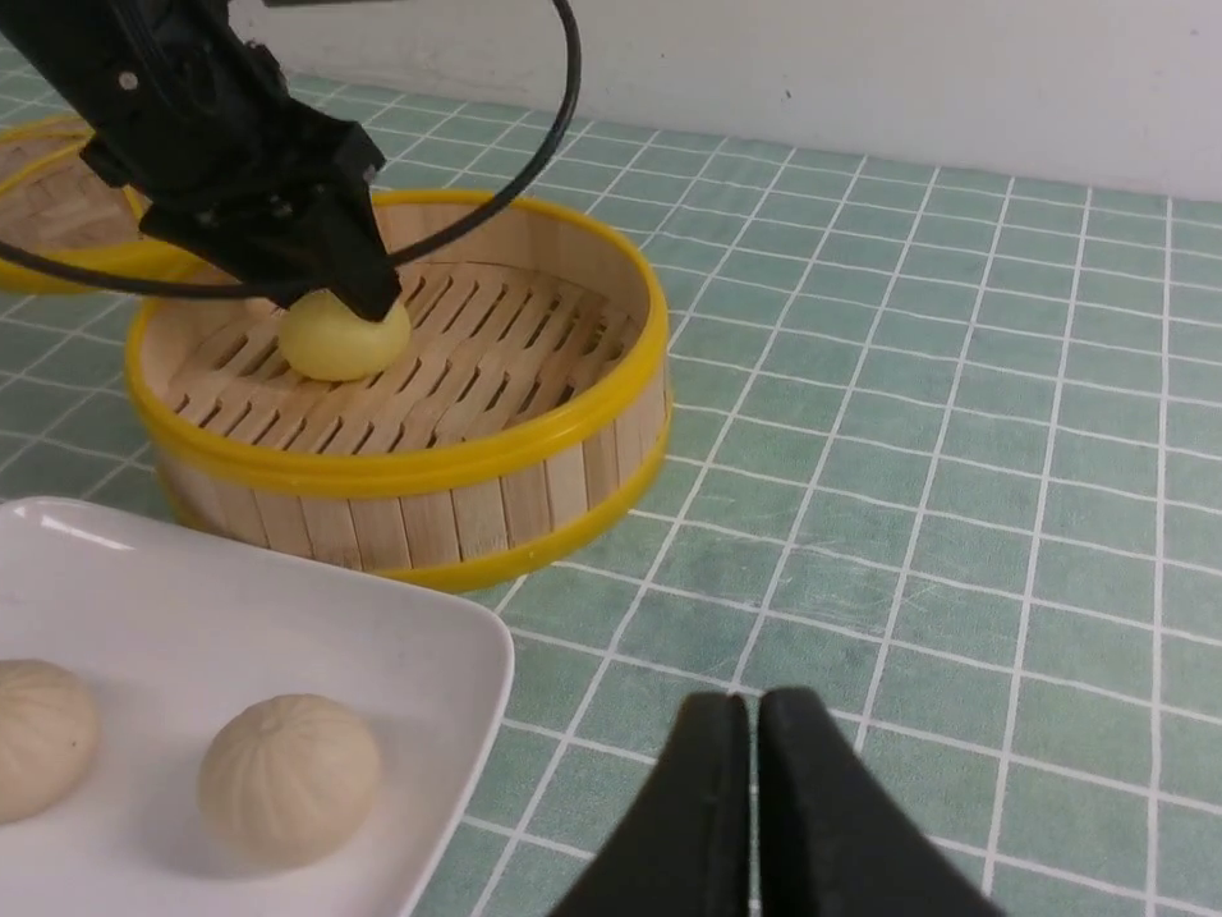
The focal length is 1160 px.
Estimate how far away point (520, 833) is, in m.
0.38
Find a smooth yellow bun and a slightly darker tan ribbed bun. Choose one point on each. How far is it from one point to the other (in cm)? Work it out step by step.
Smooth yellow bun: pixel (340, 340), depth ≈ 51.2 cm
Slightly darker tan ribbed bun: pixel (288, 775), depth ≈ 34.6 cm
Difference across the image ≈ 15.3 cm
Depth difference = 51.2 - 34.6 = 16.6 cm
Distance = sqrt(difference across the image^2 + depth difference^2) = sqrt(15.3^2 + 16.6^2) = 22.6 cm
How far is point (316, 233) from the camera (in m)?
0.43
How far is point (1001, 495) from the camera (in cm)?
51.1
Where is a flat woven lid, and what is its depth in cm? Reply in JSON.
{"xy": [26, 201], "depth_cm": 68.3}
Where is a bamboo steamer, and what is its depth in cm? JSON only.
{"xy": [398, 468], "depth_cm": 42.2}
